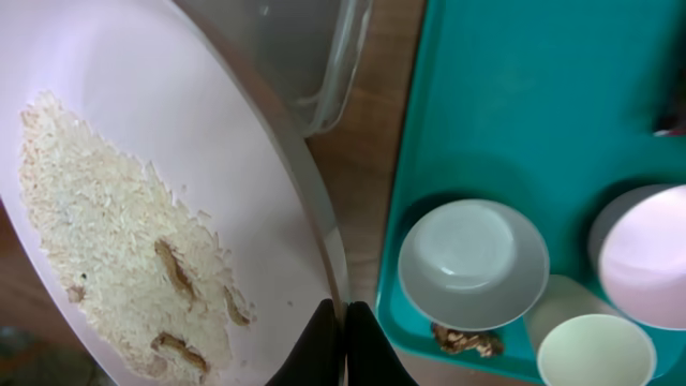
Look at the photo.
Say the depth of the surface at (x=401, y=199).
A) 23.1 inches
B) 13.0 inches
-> B)
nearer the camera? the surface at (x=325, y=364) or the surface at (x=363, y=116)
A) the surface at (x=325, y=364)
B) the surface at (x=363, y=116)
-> A)
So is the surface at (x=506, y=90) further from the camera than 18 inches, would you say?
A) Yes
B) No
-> B)
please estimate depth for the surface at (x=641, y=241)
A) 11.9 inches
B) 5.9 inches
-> A)
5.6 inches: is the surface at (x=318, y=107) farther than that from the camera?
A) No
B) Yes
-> B)
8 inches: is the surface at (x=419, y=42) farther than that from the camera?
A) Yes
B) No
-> A)
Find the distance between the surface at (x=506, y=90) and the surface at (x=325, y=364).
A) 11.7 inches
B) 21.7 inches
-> A)
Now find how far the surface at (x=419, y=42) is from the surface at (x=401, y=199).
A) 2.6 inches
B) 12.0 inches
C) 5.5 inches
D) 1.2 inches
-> C)
